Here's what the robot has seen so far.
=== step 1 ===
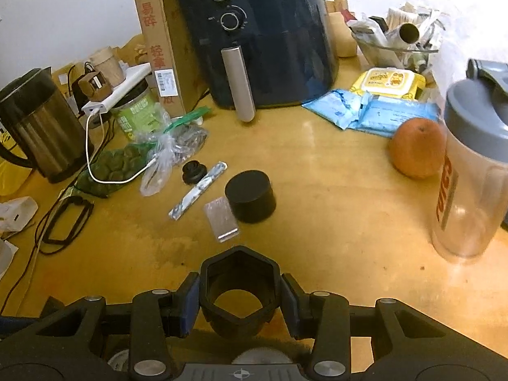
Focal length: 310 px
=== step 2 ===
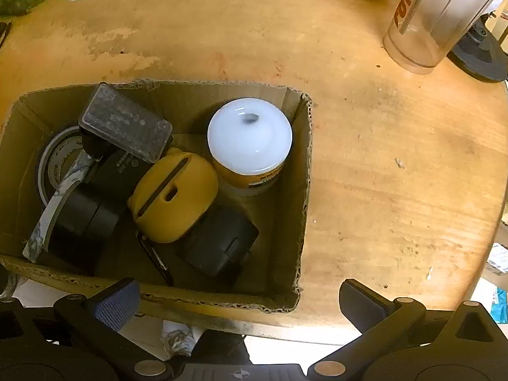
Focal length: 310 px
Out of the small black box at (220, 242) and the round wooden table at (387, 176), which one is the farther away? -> The round wooden table.
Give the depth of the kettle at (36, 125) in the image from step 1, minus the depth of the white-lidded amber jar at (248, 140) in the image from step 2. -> 37 centimeters.
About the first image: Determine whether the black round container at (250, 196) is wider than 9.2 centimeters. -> No.
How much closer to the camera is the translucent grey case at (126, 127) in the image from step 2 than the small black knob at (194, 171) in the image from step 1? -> 27 centimeters.
